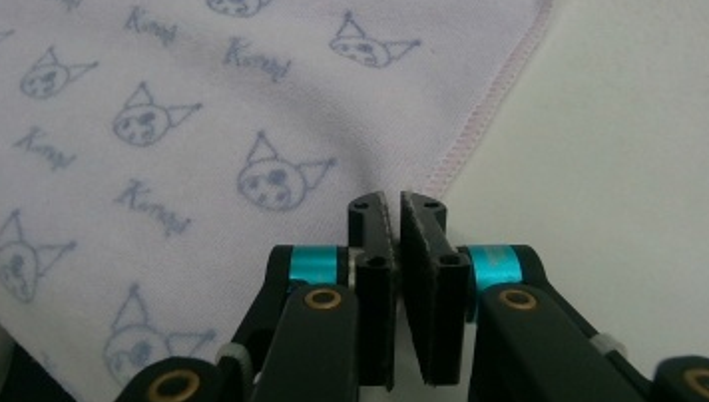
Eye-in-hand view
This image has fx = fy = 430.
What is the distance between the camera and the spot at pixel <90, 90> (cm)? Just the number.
15.5

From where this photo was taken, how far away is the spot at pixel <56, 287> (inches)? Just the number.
4.2

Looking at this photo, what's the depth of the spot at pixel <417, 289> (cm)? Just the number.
8.4

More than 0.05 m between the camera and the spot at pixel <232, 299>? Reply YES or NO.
YES

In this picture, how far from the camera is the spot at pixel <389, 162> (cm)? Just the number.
11.3

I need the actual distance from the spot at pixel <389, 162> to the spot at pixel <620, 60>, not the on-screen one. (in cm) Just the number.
8.6

